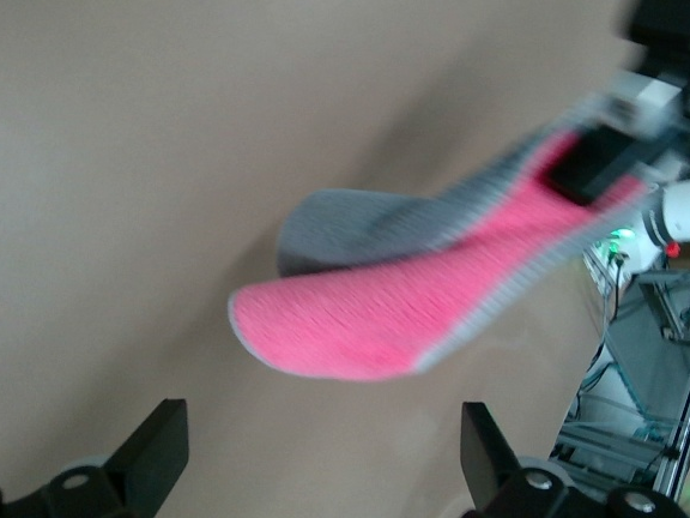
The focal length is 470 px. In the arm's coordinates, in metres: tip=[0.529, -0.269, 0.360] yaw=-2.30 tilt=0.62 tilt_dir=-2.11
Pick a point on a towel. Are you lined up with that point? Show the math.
Towel: pixel (393, 278)
Spot straight below the gripper: (136, 306)
Offset right in the picture ≈ 0.077 m
Offset up in the picture ≈ 0.040 m
Picture right, in the arm's axes = (cos(yaw), sin(yaw)) = (cos(-2.30), sin(-2.30)) = (-0.666, -0.746)
Picture up, in the arm's axes = (-sin(yaw), cos(yaw)) = (0.746, -0.666)
Move = offset right × picture right + offset up × picture up = 0.077 × (-0.666, -0.746) + 0.040 × (0.746, -0.666) = (-0.021, -0.084) m
Target = tip + move = (0.529, -0.269) + (-0.021, -0.084) = (0.508, -0.353) m
Distance to move = √((-0.021)² + (-0.084)²) = 0.087 m
Lined up (within 0.02 m)? 0.087 ≥ 0.02, so no
